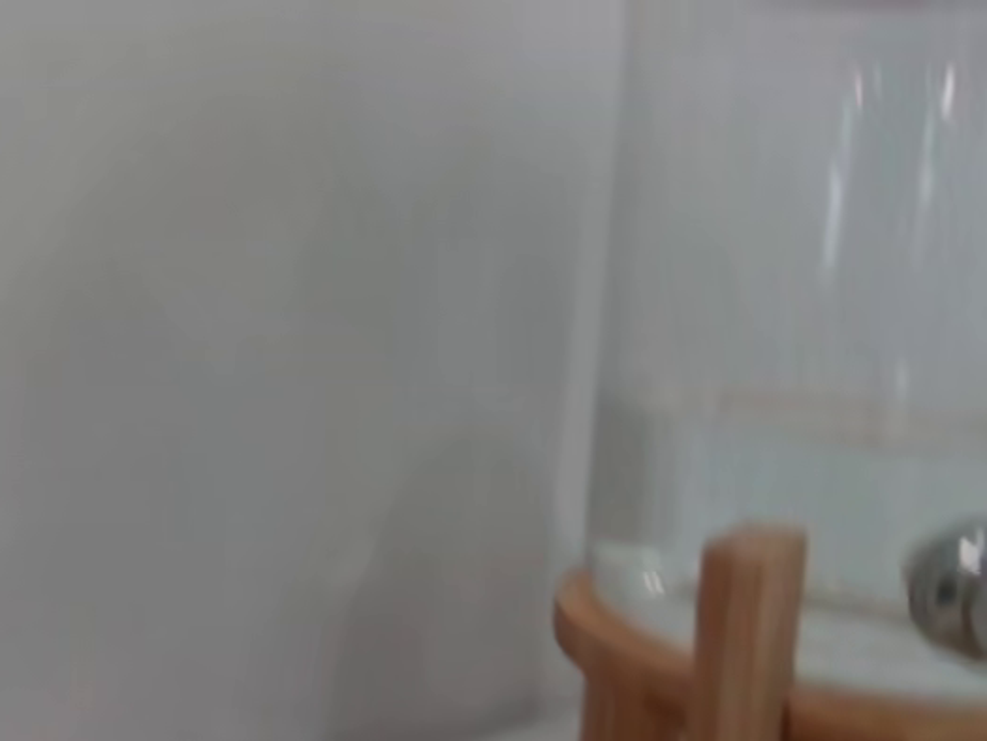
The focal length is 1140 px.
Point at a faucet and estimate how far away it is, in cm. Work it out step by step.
Location: (959, 589)
Edge pixels: (944, 529), (944, 647)
Size in pixels = 647 - 529 = 118 px
True size ≈ 2.7 cm
Depth = focal length * true size / size in pixels = 1140 * 2.7 / 118 = 26.1 cm
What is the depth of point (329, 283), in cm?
39.3
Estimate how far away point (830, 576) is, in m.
0.282
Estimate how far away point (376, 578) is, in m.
0.439
